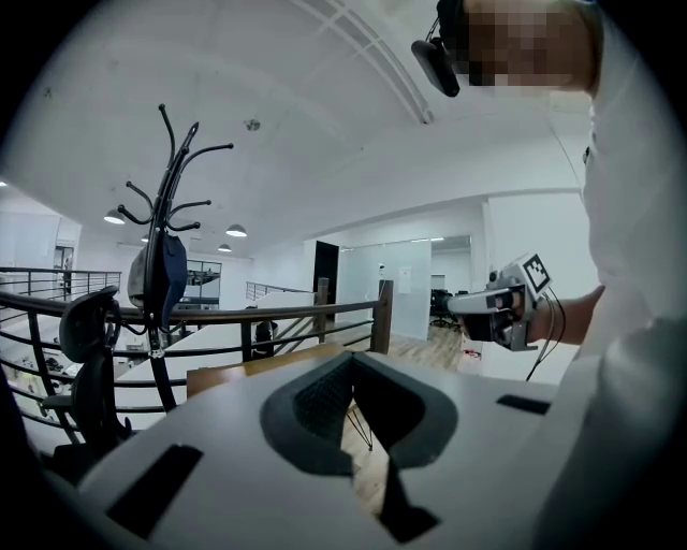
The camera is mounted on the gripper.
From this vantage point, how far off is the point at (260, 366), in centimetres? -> It's 76 cm away.
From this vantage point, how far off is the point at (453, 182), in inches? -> Close to 60 in.
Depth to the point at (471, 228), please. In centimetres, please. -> About 298 cm from the camera.
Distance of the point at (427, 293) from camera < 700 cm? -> yes
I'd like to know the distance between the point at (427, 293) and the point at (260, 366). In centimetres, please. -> They're about 357 cm apart.
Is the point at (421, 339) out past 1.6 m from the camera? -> yes
